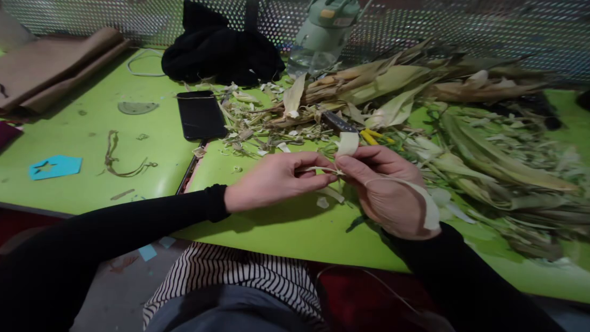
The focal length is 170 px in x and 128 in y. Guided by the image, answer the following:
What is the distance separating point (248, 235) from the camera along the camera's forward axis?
219 mm

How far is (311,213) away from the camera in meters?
0.264

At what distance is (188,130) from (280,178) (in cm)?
81.2

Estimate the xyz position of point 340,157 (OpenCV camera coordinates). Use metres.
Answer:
(0.044, -0.012, 0.206)

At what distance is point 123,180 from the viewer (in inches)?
7.72

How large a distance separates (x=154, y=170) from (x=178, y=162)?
0.040 m

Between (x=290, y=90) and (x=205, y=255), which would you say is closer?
(x=290, y=90)

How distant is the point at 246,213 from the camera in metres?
0.222

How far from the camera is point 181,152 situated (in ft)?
0.810

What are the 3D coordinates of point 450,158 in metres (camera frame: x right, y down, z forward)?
(0.243, -0.016, 0.379)

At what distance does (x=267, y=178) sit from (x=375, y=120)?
0.957ft

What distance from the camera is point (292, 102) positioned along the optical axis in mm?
319

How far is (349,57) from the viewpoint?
1.854 ft

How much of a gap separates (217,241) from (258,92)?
1.313ft

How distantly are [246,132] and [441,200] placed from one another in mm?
331

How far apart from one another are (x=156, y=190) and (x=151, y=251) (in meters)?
0.932

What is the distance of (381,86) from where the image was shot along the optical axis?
393 millimetres

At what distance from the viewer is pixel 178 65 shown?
1.028 feet

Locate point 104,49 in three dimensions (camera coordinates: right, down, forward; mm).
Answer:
(-431, -363, 279)
